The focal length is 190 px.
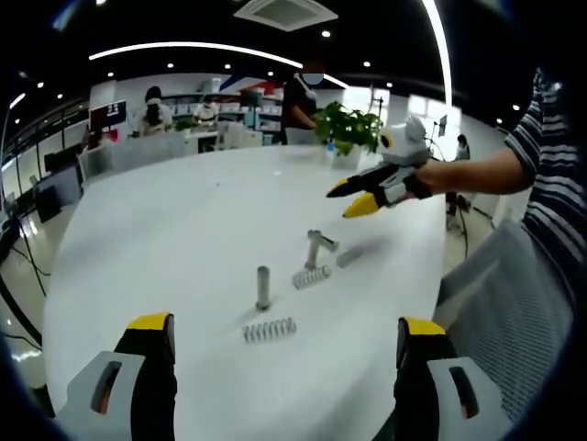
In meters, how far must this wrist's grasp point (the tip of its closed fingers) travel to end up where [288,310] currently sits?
0.097

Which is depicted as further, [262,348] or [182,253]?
[182,253]

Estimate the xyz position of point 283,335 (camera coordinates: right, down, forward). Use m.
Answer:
(-0.007, 0.109, 0.177)

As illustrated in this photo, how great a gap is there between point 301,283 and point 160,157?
1096mm

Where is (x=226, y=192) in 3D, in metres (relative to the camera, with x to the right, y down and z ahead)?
(-0.175, -0.096, 0.497)

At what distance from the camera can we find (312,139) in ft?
4.880

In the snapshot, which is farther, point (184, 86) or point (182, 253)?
point (184, 86)

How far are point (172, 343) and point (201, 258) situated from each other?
0.208 metres

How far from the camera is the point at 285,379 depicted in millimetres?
135

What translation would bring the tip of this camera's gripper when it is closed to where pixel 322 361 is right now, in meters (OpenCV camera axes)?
(0.026, 0.068, 0.037)

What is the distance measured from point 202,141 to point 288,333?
10.493ft

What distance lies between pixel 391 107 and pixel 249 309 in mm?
5772

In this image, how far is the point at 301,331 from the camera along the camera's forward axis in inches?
7.22

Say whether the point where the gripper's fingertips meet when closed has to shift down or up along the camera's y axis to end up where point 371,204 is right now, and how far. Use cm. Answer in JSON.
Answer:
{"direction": "up", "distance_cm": 8.9}

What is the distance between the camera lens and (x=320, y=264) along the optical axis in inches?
11.06

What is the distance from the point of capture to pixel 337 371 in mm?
143

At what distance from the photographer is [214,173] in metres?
0.662

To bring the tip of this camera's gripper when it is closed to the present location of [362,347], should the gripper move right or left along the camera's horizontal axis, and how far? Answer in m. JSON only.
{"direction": "right", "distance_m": 0.071}

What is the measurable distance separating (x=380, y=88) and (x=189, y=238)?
592.5 cm

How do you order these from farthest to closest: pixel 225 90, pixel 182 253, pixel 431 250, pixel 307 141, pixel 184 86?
pixel 225 90 > pixel 184 86 > pixel 307 141 > pixel 431 250 > pixel 182 253

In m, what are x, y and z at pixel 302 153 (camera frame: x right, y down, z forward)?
(0.070, -0.469, 1.168)

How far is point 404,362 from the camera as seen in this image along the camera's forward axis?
0.063m

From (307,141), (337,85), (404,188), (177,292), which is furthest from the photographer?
(337,85)

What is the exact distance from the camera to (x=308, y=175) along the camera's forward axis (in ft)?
2.294

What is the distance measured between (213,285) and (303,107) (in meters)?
1.598

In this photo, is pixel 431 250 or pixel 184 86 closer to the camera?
pixel 431 250

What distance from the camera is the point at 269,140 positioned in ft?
13.779
